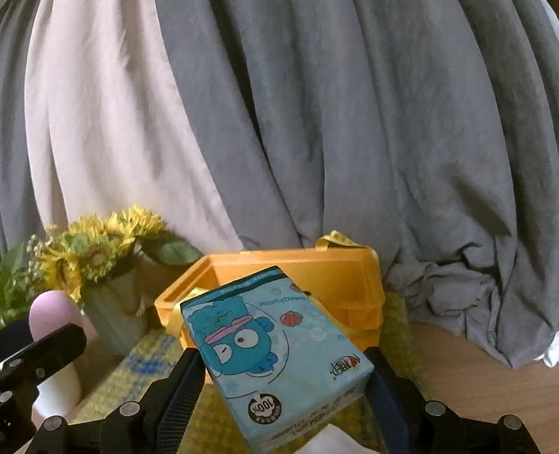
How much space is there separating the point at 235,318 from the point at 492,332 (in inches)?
18.81

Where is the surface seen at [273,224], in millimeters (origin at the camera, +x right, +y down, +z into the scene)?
(-10, -4, 494)

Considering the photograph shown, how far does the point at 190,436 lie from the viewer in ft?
0.89

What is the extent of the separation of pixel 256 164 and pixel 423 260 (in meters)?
0.36

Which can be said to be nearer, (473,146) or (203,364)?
(203,364)

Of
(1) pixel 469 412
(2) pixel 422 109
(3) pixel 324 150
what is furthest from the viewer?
(3) pixel 324 150

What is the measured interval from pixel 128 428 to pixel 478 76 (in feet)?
1.52

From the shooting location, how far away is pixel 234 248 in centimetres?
59.7

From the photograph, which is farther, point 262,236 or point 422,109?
point 262,236

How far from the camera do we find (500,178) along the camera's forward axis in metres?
0.31

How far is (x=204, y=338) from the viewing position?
98 millimetres

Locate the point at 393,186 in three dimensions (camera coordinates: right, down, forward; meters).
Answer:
(0.185, -0.072, 0.441)

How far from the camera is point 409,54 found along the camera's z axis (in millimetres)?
343

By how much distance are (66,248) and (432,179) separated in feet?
1.85

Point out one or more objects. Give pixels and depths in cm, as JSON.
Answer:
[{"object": "pale blue tissue pack", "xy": [277, 355], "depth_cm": 9.0}]

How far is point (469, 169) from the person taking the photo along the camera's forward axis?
333 millimetres

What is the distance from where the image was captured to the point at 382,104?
0.42 m

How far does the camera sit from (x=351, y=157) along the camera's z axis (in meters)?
0.41
